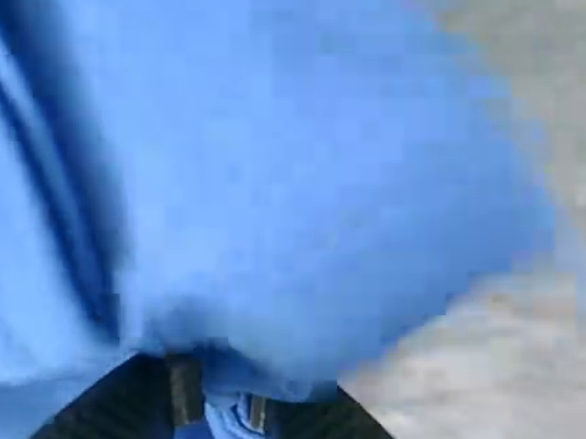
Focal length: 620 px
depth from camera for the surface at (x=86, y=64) 104 millimetres.
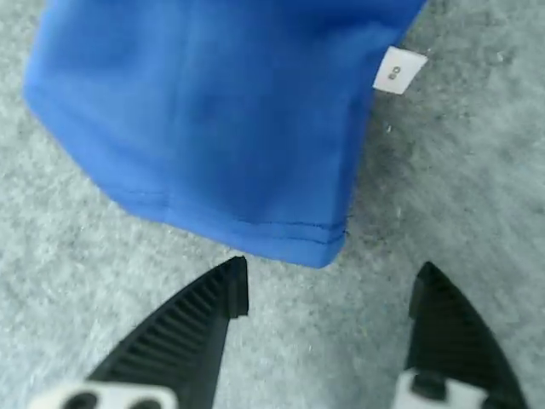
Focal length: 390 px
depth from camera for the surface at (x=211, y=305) 107 millimetres.
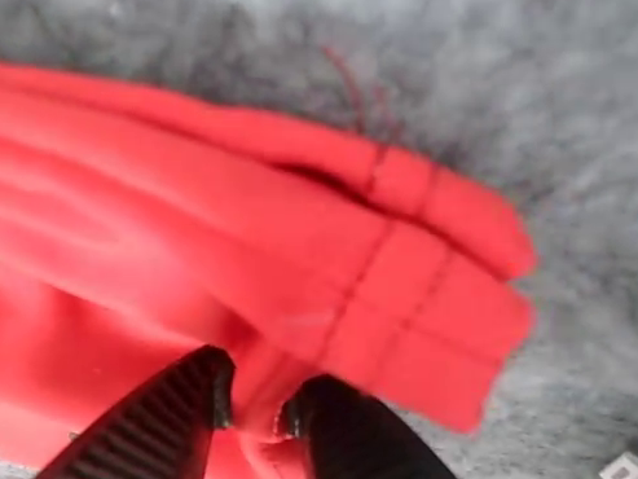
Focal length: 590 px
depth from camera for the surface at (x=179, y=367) 109 millimetres.
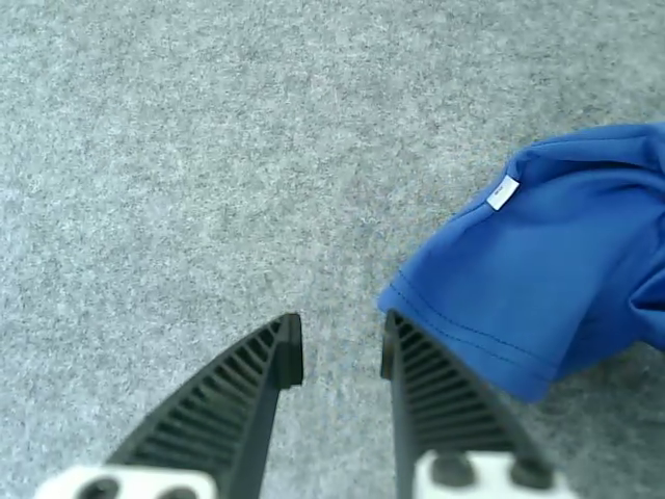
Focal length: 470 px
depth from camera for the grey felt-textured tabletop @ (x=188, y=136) 240 millimetres.
